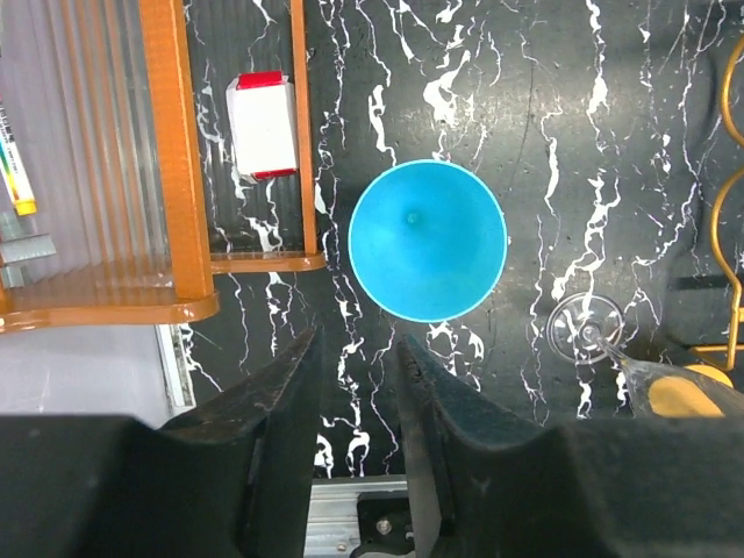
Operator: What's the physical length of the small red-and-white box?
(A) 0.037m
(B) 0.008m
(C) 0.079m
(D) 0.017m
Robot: (C)
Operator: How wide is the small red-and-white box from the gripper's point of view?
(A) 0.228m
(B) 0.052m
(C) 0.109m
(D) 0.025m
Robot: (B)
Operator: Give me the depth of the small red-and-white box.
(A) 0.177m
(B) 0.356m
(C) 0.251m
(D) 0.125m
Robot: (B)
